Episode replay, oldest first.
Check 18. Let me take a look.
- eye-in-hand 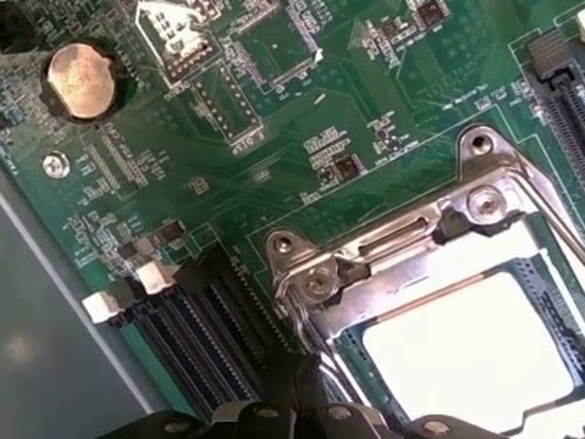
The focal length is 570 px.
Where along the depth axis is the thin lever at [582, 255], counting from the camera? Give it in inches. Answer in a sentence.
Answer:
Measured from the camera, the thin lever at [582, 255] is 4.9 inches away.
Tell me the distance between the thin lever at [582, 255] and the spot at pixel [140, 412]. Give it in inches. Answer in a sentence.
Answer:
The estimated distance from the spot at pixel [140, 412] to the thin lever at [582, 255] is 5.1 inches.
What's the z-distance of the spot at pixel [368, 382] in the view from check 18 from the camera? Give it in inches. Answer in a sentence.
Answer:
The depth of the spot at pixel [368, 382] in the view from check 18 is 6.5 inches.
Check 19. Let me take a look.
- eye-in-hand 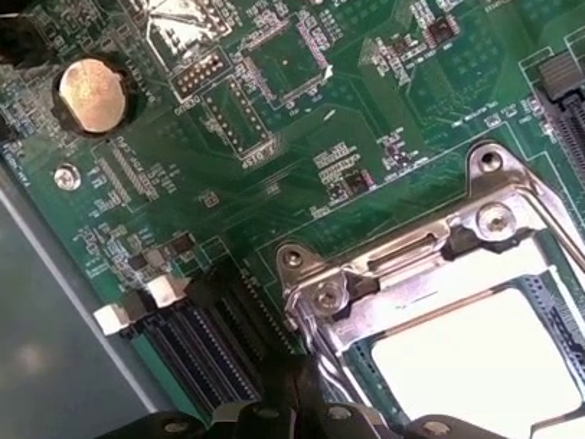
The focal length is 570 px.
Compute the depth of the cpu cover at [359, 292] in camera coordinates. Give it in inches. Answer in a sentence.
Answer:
The cpu cover at [359, 292] sits 6.0 inches from the camera.
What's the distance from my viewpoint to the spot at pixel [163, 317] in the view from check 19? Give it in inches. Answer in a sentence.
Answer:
The spot at pixel [163, 317] in the view from check 19 lies at roughly 6.1 inches from the camera.
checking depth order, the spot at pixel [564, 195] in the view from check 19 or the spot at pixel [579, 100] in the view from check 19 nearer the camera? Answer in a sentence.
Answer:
Comparing the spot at pixel [564, 195] in the view from check 19 with the spot at pixel [579, 100] in the view from check 19, the nearer to the camera is the spot at pixel [579, 100] in the view from check 19.
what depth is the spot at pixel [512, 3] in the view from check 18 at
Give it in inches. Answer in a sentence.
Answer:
Relative to the camera, the spot at pixel [512, 3] in the view from check 18 sits at a depth of 5.0 inches.
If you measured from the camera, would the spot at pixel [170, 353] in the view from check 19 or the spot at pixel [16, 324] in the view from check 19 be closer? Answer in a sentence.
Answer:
Between the spot at pixel [170, 353] in the view from check 19 and the spot at pixel [16, 324] in the view from check 19, the lens is nearest to the spot at pixel [16, 324] in the view from check 19.
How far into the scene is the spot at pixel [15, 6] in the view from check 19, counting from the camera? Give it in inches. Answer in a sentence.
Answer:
Judging by eye, the spot at pixel [15, 6] in the view from check 19 is 5.8 inches from the camera.
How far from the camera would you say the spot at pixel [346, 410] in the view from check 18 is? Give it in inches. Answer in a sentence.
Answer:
The spot at pixel [346, 410] in the view from check 18 has a depth from the camera of 4.6 inches.
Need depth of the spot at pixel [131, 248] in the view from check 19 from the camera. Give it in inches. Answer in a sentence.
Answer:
The distance from the camera to the spot at pixel [131, 248] in the view from check 19 comes out to 6.5 inches.
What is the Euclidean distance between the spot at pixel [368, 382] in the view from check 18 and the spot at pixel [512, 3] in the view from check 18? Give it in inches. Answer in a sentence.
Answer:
The direct distance between the spot at pixel [368, 382] in the view from check 18 and the spot at pixel [512, 3] in the view from check 18 works out to 4.1 inches.
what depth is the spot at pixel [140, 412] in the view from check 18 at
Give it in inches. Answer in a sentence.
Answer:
Relative to the camera, the spot at pixel [140, 412] in the view from check 18 sits at a depth of 6.8 inches.
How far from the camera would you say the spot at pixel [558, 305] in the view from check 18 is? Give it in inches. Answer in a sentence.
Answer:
The distance from the camera to the spot at pixel [558, 305] in the view from check 18 is 5.7 inches.
